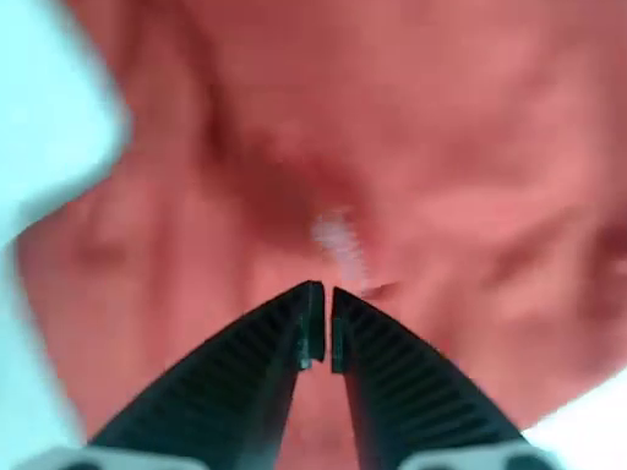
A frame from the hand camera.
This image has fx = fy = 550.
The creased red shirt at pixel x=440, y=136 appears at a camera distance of 16.5 centimetres.
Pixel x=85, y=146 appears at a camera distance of 15.3 centimetres.
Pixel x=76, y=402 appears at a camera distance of 16.9 centimetres.
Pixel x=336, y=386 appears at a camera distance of 17.6 centimetres.
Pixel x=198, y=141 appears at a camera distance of 15.7 centimetres.
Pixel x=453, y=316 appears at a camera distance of 18.0 centimetres.
